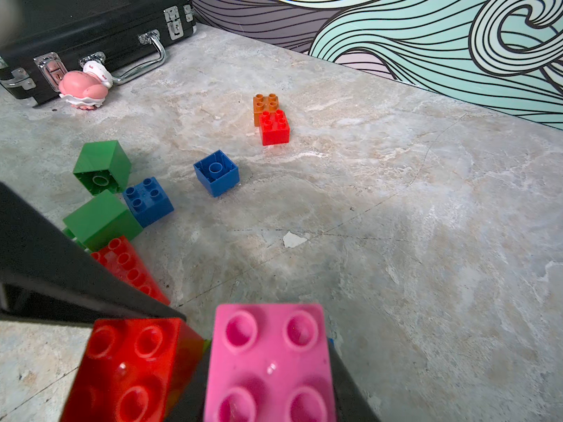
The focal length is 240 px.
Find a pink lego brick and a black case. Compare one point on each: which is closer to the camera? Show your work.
Pink lego brick: at (269, 383), depth ≈ 5.9 cm
Black case: at (71, 28), depth ≈ 31.2 cm
Compare the depths: 5.9 < 31.2
Closer: pink lego brick
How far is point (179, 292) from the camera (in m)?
0.182
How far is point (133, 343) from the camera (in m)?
0.080
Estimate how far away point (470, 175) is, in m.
0.262
